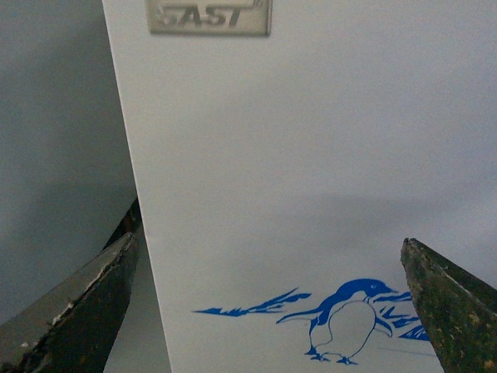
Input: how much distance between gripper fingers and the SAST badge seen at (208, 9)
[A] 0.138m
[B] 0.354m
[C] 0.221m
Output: A
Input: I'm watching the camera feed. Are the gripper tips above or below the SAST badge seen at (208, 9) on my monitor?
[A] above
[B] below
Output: B
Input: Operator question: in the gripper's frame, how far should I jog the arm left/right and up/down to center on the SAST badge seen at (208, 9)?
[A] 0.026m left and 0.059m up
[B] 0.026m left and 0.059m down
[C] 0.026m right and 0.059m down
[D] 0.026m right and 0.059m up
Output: A
